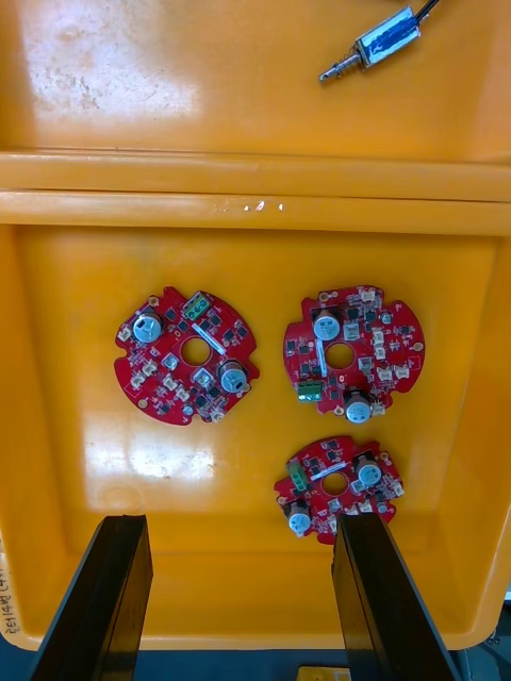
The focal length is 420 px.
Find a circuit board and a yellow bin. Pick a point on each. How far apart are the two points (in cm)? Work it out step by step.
Circuit board: pixel (153, 369), depth ≈ 27.3 cm
Yellow bin: pixel (117, 154), depth ≈ 18.4 cm
Difference in the image plane ≈ 10.3 cm
Depth difference = 27.3 − 18.4 = 8.9 cm
Straight-line distance = √(difference in the image plane² + depth difference²) = √(10.3² + 8.9²) = 13.6 cm
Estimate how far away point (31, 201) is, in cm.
18.7
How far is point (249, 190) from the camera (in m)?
0.19
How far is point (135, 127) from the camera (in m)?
0.24
